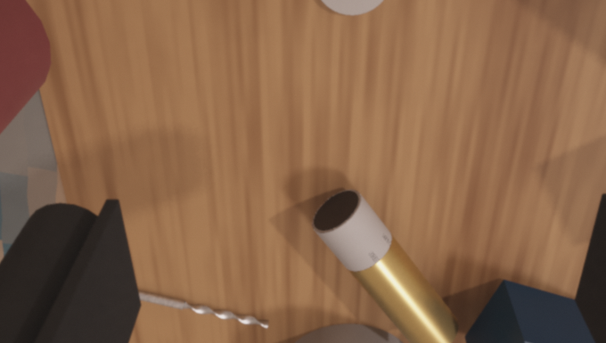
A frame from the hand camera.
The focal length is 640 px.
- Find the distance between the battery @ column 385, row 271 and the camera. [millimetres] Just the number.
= 201
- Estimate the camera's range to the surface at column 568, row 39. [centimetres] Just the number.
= 17.6
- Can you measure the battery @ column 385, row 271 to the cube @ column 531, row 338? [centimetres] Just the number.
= 5.1
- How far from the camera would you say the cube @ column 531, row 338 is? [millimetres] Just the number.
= 202
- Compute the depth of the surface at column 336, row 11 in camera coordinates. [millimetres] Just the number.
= 172
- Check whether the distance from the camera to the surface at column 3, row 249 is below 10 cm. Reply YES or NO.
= NO.
